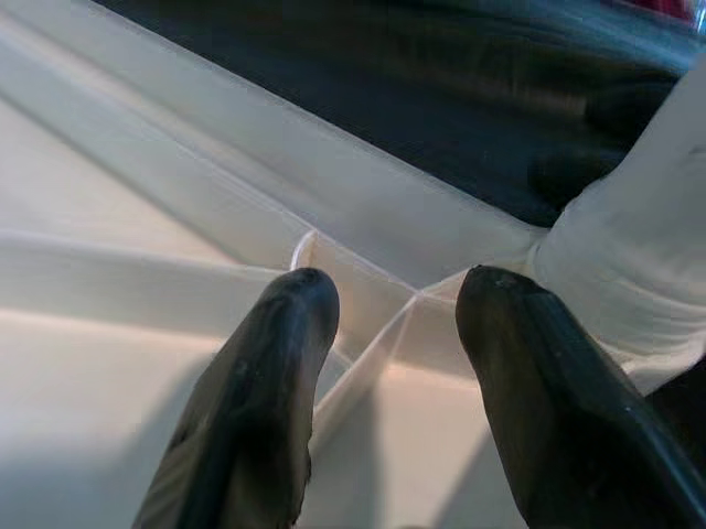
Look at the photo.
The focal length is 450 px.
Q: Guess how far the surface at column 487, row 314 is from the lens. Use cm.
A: 8.4
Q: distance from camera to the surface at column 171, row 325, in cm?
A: 14.5
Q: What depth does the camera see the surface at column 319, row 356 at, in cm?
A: 8.6
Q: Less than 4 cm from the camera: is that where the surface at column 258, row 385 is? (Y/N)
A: N
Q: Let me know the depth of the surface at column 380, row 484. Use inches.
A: 4.7
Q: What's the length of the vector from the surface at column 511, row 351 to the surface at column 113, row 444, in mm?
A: 111
